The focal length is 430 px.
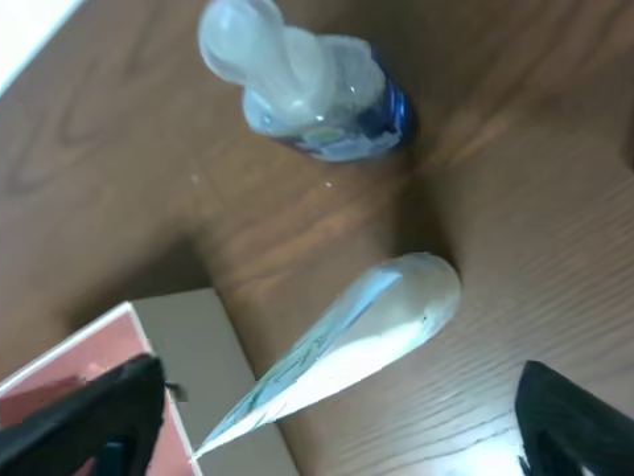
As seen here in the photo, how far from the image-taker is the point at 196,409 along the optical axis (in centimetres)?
27.6

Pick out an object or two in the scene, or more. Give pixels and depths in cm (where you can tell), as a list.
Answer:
- tube (340, 345)
- container wall (201, 345): 31.2 cm
- bottle (307, 85): 19.1 cm

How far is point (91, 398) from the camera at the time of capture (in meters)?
0.078

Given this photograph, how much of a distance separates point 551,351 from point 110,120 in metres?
0.417

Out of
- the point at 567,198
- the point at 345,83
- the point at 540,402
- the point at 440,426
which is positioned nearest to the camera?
the point at 540,402

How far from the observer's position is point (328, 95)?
0.201m

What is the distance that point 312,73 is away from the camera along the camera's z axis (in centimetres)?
18.7

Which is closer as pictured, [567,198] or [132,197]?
[567,198]

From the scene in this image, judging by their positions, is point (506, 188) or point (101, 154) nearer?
point (506, 188)

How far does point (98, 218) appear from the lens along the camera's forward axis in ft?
1.371

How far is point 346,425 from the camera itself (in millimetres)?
317

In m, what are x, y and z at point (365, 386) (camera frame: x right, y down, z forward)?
(0.036, 0.108, 0.312)

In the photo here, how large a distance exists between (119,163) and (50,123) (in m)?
0.105

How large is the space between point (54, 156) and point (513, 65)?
42.9 cm

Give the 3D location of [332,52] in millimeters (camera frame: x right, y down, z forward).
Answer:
(7, -86, 198)

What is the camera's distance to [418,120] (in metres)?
0.297

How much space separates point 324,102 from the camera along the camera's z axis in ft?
0.664

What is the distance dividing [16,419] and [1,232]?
0.698ft
